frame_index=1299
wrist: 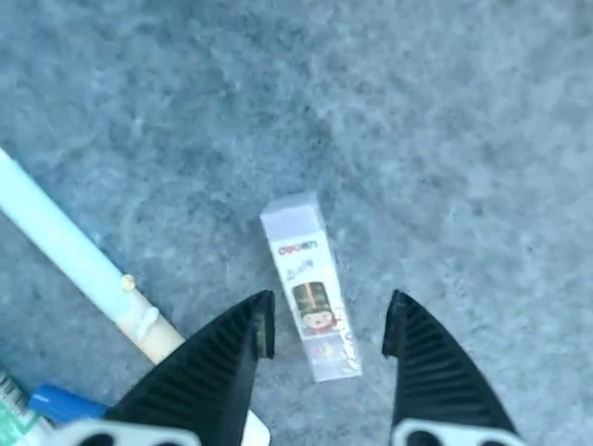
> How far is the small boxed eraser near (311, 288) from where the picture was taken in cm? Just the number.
12.1
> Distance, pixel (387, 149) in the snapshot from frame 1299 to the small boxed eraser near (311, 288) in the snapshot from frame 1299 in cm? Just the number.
4.6
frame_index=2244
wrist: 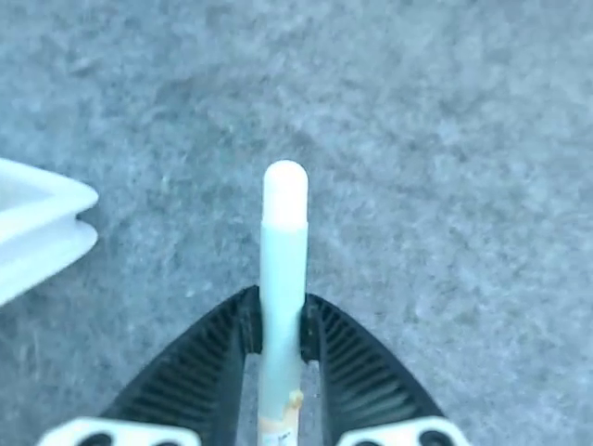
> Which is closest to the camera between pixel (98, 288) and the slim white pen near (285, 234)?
slim white pen near (285, 234)
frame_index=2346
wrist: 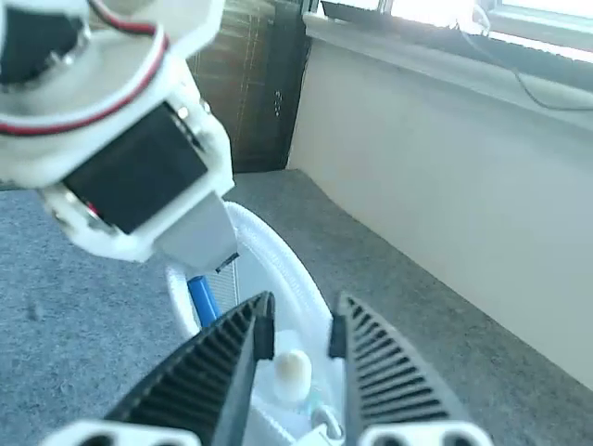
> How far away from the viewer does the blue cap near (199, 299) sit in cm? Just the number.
16.6
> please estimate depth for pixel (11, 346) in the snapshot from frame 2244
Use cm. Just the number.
15.7
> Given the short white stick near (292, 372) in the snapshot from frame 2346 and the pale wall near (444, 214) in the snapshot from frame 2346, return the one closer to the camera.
short white stick
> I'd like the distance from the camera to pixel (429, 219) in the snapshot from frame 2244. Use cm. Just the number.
14.1
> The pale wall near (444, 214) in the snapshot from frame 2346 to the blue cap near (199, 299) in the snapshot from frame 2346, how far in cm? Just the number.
45.4
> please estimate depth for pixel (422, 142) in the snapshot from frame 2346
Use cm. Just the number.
57.0
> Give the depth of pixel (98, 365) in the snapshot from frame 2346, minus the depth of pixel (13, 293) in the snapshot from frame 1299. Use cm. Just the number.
20.1
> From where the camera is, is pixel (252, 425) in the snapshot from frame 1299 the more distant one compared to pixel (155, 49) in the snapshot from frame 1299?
yes
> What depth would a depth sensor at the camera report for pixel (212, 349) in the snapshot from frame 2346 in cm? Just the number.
10.0
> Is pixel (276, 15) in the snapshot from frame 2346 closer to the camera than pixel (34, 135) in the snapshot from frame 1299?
no
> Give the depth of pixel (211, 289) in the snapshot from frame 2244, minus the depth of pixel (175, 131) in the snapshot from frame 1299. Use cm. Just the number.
2.7
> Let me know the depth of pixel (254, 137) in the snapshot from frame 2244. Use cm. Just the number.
15.0
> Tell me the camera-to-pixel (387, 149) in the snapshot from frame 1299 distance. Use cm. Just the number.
12.3
